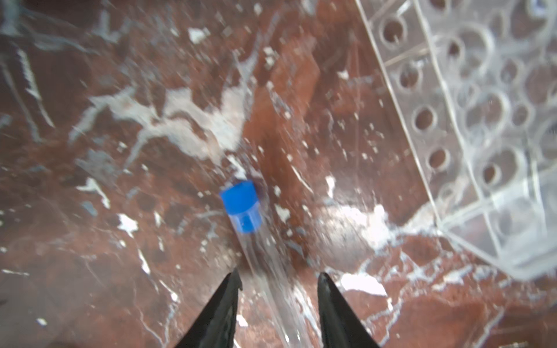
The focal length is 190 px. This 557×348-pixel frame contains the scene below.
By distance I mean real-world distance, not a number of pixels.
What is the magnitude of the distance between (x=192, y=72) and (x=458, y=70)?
120mm

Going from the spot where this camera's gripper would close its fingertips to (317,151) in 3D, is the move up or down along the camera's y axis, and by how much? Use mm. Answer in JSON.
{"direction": "up", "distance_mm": 61}

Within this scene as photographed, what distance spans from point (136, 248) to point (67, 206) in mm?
39

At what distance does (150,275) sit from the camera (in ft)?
0.359

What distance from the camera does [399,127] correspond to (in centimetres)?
9.4

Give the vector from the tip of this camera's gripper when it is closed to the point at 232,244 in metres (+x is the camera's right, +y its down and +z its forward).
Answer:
(-0.024, -0.015, 0.012)

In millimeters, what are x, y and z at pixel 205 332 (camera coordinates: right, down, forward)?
(-23, 47, 61)

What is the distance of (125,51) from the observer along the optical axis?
8.7 centimetres

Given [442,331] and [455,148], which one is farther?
[442,331]

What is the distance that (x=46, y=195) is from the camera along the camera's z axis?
10.0cm

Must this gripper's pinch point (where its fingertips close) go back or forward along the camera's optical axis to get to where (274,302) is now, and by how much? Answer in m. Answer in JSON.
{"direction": "forward", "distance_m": 0.019}

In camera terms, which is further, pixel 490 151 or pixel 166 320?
pixel 166 320

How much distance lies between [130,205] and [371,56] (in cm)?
13.6

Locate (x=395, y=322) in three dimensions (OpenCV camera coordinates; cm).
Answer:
(7.1, 8.3, 11.7)

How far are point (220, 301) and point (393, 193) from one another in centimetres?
9.3

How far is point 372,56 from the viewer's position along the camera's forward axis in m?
0.088

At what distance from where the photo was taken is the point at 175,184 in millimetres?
99

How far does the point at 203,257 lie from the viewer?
0.352ft

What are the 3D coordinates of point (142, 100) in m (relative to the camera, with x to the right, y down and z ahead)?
(-0.063, -0.032, 0.091)

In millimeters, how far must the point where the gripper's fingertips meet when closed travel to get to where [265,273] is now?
17

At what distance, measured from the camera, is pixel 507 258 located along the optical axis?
108 millimetres

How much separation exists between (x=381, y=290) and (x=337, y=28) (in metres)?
0.130

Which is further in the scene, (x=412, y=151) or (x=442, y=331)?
(x=442, y=331)

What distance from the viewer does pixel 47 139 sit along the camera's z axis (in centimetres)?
9.4

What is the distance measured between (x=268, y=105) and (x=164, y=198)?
6.9 cm
